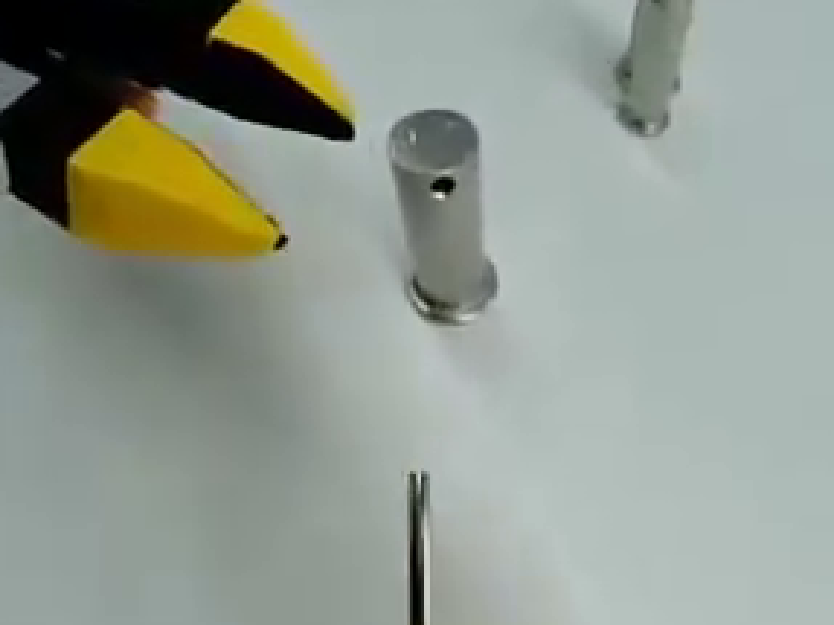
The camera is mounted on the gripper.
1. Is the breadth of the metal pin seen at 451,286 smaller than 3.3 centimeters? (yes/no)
yes
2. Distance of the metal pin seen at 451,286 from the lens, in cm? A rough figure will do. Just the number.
16
